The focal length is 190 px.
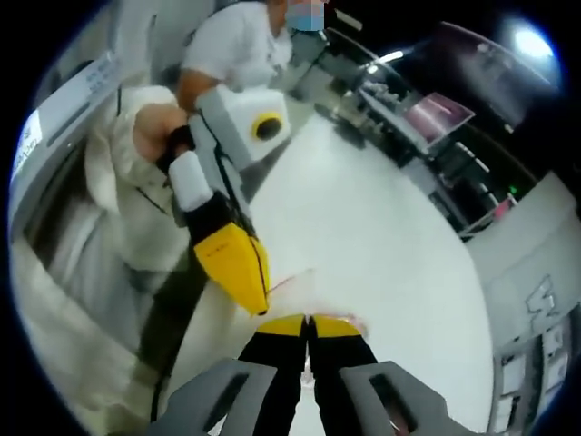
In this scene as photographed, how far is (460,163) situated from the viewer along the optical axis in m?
2.36

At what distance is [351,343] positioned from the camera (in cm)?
7.5

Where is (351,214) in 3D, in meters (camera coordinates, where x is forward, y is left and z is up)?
(0.266, -0.071, 0.016)

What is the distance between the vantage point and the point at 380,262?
0.24 meters

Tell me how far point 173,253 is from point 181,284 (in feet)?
0.17

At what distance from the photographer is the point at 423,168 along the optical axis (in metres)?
1.92

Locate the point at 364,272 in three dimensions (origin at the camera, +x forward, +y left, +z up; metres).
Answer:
(0.216, -0.074, -0.055)

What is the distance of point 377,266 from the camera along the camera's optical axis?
23.5 cm

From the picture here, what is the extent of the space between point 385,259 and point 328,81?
12.021 feet

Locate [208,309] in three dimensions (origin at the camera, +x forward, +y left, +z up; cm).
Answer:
(11.3, 6.3, -5.7)

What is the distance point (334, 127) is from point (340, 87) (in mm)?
3477

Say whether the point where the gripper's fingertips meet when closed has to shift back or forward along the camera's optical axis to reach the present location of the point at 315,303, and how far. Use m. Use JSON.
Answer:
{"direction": "forward", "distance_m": 0.031}

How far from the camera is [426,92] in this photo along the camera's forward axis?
2.53 metres

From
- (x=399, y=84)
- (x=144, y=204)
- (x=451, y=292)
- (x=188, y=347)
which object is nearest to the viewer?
(x=188, y=347)

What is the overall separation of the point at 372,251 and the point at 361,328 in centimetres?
11.1

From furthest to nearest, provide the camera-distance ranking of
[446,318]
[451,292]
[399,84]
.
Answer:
[399,84] > [451,292] > [446,318]

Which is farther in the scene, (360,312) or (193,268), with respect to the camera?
(193,268)

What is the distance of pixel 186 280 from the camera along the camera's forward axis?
27.1 cm

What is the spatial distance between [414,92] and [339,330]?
4280mm

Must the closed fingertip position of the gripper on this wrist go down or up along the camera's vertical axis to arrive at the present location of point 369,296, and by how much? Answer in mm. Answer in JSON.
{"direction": "down", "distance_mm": 23}

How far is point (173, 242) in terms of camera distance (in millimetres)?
274

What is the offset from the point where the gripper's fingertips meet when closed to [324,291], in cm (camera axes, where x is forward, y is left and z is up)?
(4.4, -1.0, -0.4)

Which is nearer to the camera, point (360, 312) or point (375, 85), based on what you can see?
point (360, 312)

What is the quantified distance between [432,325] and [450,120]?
24.72 inches

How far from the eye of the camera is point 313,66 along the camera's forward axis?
254.4 centimetres

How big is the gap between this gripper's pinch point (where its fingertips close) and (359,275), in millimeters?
96

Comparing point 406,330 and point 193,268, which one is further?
point 193,268
